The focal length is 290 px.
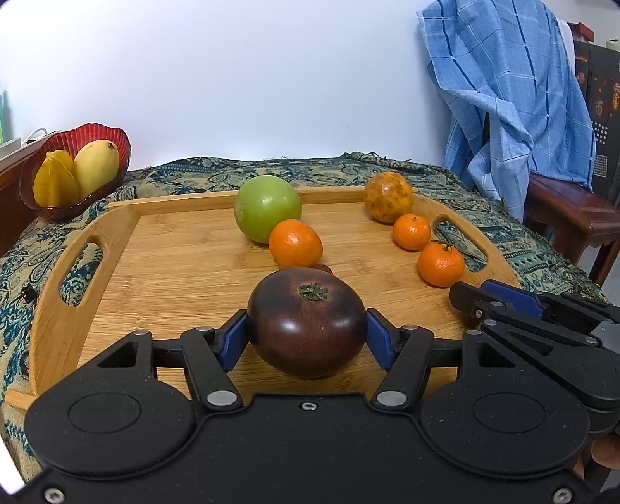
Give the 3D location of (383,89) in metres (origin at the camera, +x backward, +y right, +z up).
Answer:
(-0.616, 0.182, 0.376)

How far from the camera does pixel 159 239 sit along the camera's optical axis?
25.8 cm

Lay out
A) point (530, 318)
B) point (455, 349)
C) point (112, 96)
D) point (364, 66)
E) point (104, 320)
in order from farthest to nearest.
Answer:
1. point (364, 66)
2. point (112, 96)
3. point (104, 320)
4. point (530, 318)
5. point (455, 349)

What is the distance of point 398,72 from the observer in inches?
23.55

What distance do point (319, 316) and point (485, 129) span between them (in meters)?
0.775

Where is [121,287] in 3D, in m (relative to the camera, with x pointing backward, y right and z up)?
(-0.199, -0.153, -0.035)

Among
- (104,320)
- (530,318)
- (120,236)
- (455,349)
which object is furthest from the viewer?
(120,236)

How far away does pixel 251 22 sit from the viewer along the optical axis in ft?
1.544

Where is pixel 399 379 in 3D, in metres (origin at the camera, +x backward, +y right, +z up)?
(-0.068, 0.024, -0.036)

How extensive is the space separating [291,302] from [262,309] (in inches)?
0.56

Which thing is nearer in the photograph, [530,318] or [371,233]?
[530,318]

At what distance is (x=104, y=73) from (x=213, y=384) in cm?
69.9

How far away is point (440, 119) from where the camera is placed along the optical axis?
0.689 meters

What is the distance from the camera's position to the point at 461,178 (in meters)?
0.714

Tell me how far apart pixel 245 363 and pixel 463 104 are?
763mm

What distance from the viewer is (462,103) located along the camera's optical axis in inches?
23.92

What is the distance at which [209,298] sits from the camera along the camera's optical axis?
200 mm

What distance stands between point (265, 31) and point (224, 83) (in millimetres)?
148

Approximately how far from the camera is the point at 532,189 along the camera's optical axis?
519 mm

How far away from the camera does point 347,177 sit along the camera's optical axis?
1.509 feet

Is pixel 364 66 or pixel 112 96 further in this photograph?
pixel 364 66

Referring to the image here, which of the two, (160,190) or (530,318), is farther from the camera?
(160,190)

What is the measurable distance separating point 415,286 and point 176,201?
0.260 meters
